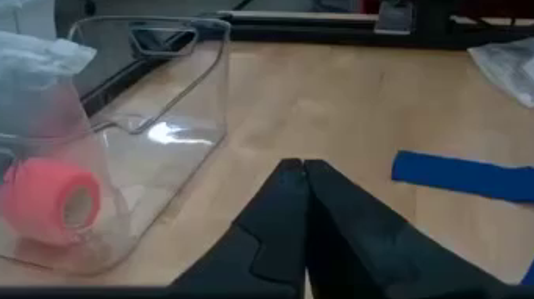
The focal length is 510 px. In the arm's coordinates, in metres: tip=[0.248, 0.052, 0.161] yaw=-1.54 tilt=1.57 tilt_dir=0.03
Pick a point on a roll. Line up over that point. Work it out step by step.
Roll: pixel (50, 191)
Where the gripper would land: below the picture
Offset right in the picture ≈ -0.150 m
Offset up in the picture ≈ 0.197 m
Picture right, in the arm's axes = (cos(yaw), sin(yaw)) = (cos(-1.54), sin(-1.54)) = (0.031, -1.000)
Picture up, in the arm's axes = (-sin(yaw), cos(yaw)) = (1.000, 0.031)
Move = offset right * picture right + offset up * picture up = -0.150 * (0.031, -1.000) + 0.197 * (1.000, 0.031) = (0.192, 0.156) m
New position = tip + move = (0.248, 0.052) + (0.192, 0.156) = (0.440, 0.208) m
Length of the move = sqrt(0.192^2 + 0.156^2) = 0.247 m
Already lined up (within 0.02 m)? 0.247 >= 0.02, so no
